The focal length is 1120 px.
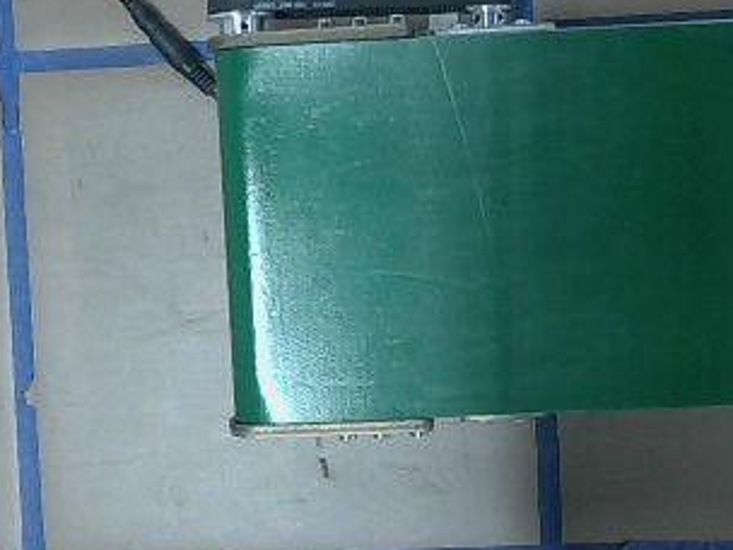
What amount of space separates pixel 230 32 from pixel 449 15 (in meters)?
0.09

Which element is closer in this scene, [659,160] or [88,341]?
[659,160]

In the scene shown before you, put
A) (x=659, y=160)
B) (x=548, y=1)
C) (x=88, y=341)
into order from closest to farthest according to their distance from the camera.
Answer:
(x=659, y=160) → (x=548, y=1) → (x=88, y=341)

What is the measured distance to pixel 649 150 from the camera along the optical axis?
16.88 inches

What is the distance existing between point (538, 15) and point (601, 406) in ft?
0.58

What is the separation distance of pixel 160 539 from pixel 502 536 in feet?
0.52

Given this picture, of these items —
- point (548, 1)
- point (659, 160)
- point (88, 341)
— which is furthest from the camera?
point (88, 341)

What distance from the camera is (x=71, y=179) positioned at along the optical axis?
518 mm

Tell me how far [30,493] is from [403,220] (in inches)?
9.19

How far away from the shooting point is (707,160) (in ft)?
1.40

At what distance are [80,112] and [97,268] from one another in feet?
0.24

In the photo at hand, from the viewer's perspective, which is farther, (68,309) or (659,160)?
(68,309)

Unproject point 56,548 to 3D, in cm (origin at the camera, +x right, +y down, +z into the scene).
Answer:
(-14.5, 12.8, 53.8)

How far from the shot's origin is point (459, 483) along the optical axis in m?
0.52

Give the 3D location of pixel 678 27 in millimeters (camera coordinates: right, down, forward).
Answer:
(120, -95, 423)

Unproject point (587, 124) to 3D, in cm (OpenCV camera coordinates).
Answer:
(8.6, -5.8, 42.9)

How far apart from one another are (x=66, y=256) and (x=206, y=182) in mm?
74

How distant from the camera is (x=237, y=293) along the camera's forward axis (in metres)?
0.45

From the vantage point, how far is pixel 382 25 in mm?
432

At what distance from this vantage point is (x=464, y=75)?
430 millimetres

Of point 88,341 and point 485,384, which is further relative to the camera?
point 88,341

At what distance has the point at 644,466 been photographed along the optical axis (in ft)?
1.68

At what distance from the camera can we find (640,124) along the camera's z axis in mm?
428
